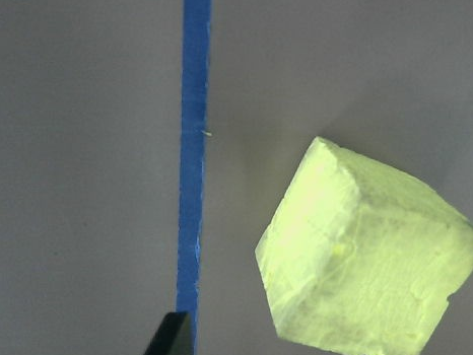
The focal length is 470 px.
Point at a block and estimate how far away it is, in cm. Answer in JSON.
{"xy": [364, 253], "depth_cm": 15.8}
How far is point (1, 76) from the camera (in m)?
0.17
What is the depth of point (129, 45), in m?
0.17
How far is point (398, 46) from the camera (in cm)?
19.7
